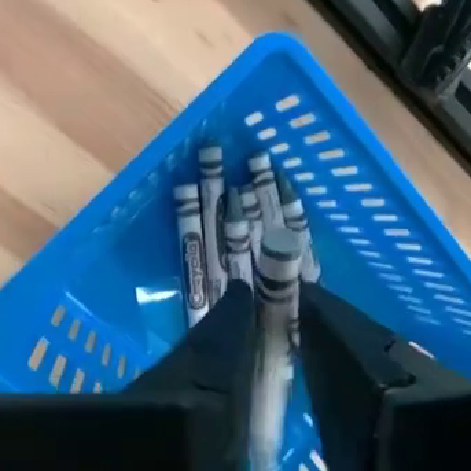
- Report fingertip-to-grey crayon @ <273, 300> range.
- 1.5 cm.
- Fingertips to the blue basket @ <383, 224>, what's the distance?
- 6.0 cm.
